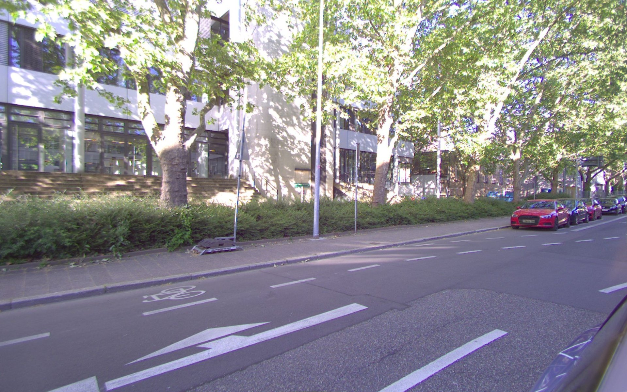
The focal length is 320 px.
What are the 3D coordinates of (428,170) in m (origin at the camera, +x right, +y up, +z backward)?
(15.12, 2.72, -40.99)

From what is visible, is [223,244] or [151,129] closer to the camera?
[223,244]

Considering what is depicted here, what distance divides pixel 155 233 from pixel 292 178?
12933mm

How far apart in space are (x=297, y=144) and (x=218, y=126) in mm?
5859

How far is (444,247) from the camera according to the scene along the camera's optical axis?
30.9 feet

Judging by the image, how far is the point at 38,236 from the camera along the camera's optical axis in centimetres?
629

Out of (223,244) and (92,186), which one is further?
(92,186)

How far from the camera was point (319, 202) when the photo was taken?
1056 centimetres

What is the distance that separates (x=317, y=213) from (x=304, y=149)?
10.8 m

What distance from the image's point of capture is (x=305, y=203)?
1206 cm

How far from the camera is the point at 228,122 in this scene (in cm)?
2109

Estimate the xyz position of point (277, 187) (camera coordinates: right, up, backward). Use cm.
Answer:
(-190, 31, -1944)

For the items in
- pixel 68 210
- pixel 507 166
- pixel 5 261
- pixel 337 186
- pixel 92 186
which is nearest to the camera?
pixel 5 261

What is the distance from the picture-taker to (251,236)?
934cm

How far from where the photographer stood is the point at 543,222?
47.8 feet

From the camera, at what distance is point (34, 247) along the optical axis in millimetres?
6282

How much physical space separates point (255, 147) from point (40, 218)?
44.2ft

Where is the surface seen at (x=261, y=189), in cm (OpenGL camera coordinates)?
(-280, 14, -1908)

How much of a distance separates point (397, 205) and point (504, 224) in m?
6.07

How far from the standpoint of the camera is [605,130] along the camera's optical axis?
3138 centimetres

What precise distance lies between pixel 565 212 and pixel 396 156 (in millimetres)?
14647

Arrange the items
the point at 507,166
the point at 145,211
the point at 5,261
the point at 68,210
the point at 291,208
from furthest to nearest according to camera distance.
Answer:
the point at 507,166 → the point at 291,208 → the point at 145,211 → the point at 68,210 → the point at 5,261

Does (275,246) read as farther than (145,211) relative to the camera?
Yes
